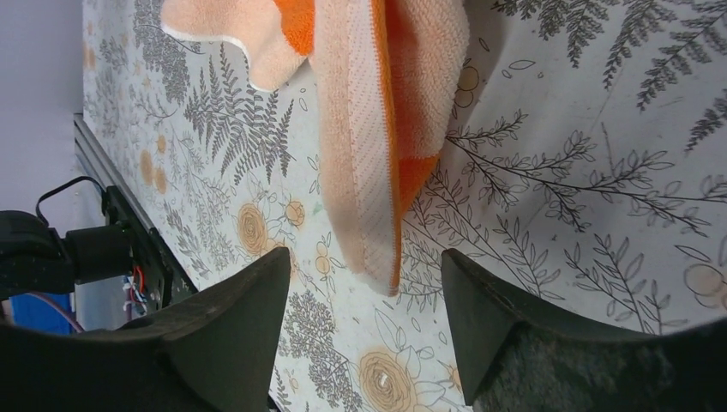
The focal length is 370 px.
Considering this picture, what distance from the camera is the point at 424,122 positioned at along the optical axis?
14.1 centimetres

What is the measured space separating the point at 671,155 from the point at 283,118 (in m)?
0.20

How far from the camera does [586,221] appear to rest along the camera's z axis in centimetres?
13.1

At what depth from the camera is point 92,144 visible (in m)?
0.55

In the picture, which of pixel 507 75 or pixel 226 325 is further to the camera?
pixel 507 75

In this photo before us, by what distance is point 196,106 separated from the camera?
31.4cm

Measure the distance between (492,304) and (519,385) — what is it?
0.065 ft

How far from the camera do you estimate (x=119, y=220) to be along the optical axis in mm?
452

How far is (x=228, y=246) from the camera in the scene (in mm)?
309

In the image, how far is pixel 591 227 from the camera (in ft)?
0.43

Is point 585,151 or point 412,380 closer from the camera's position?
point 585,151

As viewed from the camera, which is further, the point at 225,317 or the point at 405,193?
the point at 405,193

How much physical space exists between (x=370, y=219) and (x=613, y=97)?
0.09 meters

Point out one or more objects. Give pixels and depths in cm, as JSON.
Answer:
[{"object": "plain grey wall", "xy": [34, 86], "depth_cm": 55.0}, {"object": "worktop", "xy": [583, 172], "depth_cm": 13.0}]

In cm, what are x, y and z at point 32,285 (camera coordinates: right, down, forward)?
(-33.1, 7.4, 36.3)

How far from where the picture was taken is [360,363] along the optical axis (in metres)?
0.22

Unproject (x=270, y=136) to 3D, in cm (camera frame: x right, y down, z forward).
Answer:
(-6.5, -5.0, 25.0)

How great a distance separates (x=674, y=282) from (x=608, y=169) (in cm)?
4.1
